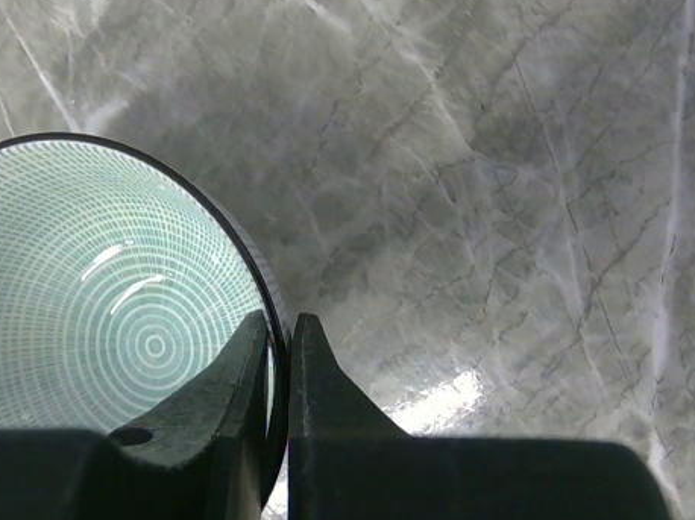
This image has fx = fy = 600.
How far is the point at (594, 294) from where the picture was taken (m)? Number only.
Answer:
0.165
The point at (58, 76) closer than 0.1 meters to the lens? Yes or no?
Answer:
no
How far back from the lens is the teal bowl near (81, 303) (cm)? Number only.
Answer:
17.6
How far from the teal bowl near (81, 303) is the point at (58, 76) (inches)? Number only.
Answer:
2.9
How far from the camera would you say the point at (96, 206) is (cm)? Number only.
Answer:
16.2
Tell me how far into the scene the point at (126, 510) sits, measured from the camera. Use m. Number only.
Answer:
0.044
